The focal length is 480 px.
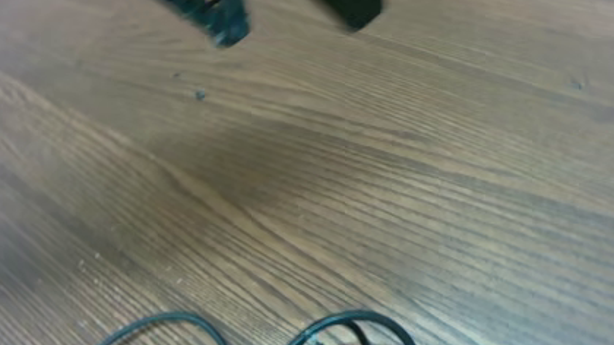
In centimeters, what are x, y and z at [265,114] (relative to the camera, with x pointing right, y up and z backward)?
(-3.3, 4.7, -39.5)

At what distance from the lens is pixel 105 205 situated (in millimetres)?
355

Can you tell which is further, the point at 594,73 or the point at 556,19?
the point at 556,19

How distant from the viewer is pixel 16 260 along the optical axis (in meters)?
0.33

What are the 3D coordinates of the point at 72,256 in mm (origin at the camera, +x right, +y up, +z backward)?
(-158, -57, -329)

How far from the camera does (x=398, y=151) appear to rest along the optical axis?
348 mm

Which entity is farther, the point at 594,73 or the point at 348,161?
the point at 594,73

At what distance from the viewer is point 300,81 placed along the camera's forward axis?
41.8 centimetres

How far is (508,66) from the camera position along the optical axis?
393 mm

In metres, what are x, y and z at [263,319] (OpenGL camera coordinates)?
(-0.025, -0.087, -0.277)

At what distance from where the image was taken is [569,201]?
0.30 meters

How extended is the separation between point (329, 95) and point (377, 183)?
0.10 m

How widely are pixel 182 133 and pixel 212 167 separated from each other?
51mm

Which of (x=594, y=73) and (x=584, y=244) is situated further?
(x=594, y=73)

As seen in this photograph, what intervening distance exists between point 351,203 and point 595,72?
0.23 m

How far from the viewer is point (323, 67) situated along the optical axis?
0.43 metres

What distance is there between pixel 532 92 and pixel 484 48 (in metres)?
0.07

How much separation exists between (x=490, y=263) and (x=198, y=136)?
9.55 inches

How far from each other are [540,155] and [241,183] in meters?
0.21

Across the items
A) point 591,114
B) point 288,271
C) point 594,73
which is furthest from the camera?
point 594,73

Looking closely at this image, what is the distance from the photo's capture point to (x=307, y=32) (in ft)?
1.53

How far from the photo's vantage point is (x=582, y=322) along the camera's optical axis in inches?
9.66

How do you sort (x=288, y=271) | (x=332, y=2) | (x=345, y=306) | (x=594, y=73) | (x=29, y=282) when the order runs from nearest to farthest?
(x=332, y=2), (x=345, y=306), (x=288, y=271), (x=29, y=282), (x=594, y=73)
